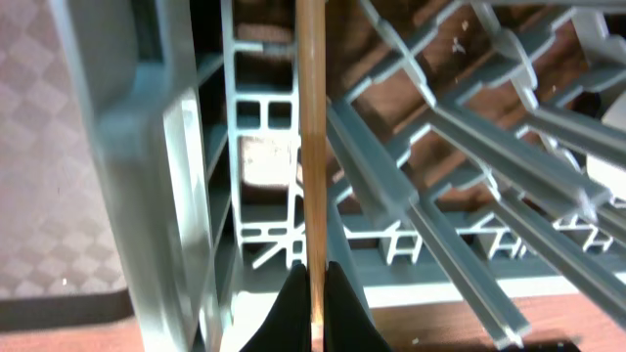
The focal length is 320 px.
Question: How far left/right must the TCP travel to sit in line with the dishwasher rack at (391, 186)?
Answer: Right by 0.020 metres

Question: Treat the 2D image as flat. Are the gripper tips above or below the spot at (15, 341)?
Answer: Above

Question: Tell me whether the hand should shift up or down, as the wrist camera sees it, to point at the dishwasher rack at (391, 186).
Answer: Up

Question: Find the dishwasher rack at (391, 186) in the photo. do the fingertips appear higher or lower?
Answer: Lower

